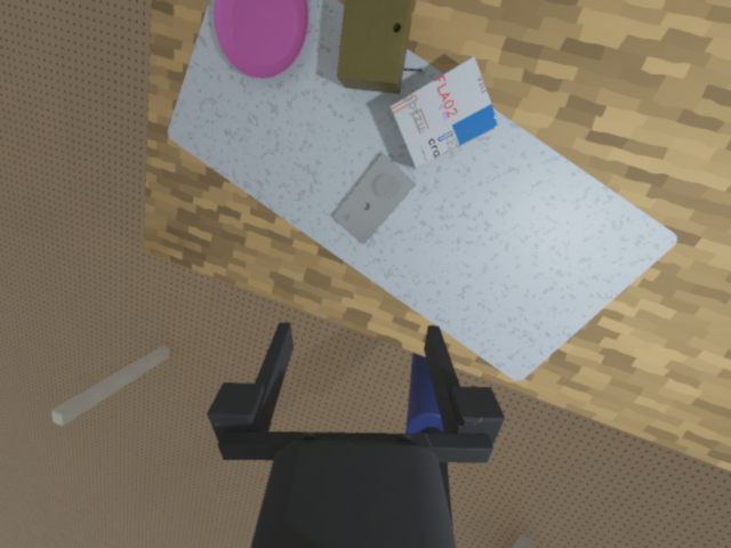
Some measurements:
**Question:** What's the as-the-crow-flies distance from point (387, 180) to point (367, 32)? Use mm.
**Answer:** approximately 161 millimeters

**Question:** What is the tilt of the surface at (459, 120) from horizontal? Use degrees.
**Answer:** approximately 0°

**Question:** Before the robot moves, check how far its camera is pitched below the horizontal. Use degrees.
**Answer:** approximately 70°

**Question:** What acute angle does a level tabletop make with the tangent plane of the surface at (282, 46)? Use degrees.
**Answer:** approximately 0°

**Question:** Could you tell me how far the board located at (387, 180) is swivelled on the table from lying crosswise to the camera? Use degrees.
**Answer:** approximately 50°

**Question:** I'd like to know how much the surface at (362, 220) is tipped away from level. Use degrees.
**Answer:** approximately 0°

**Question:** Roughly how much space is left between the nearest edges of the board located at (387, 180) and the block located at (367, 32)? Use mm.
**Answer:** approximately 73 millimeters

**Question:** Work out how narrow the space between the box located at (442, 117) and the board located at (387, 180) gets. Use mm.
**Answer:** approximately 14 millimeters

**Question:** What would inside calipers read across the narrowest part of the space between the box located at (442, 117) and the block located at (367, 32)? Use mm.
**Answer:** approximately 18 millimeters

